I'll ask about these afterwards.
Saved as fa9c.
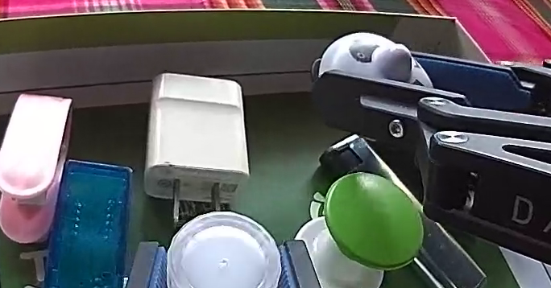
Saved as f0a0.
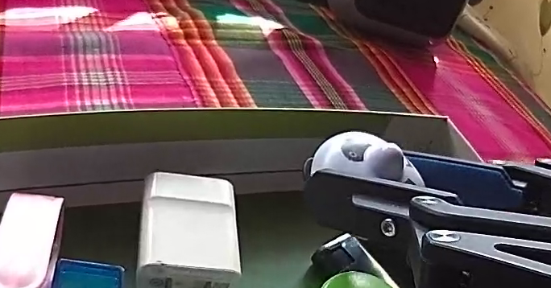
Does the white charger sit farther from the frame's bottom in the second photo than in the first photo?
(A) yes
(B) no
B
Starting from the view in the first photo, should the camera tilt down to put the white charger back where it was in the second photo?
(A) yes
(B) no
B
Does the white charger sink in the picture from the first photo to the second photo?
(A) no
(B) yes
B
